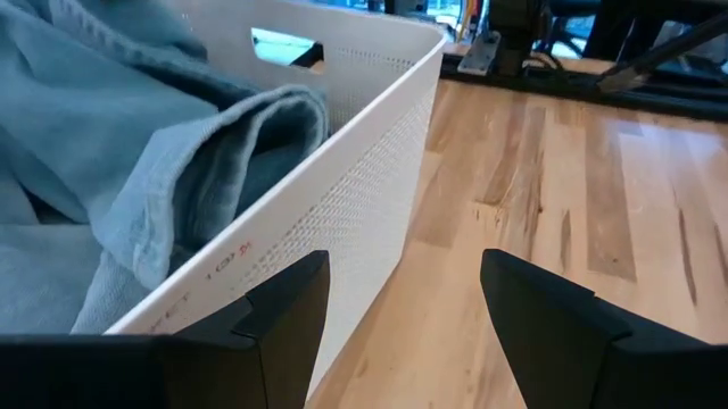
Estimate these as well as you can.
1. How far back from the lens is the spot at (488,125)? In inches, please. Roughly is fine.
About 24 inches.
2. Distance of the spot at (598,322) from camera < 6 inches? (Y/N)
Y
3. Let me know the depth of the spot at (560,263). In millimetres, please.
Its depth is about 401 millimetres.
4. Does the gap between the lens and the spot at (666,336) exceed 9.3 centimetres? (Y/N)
N
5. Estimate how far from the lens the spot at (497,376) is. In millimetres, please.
311 millimetres from the camera.
